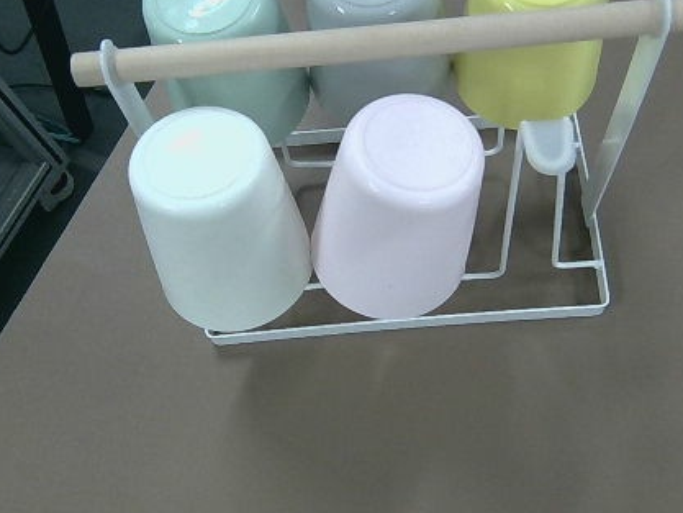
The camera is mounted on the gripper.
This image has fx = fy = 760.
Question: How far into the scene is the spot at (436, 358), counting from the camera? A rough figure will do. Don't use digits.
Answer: forty-three centimetres

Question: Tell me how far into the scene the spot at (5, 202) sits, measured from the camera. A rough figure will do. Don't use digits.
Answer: one hundred thirty-seven centimetres

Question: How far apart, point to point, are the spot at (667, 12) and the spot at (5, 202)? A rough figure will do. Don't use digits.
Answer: one hundred thirty centimetres

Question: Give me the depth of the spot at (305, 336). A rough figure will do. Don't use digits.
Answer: forty-four centimetres

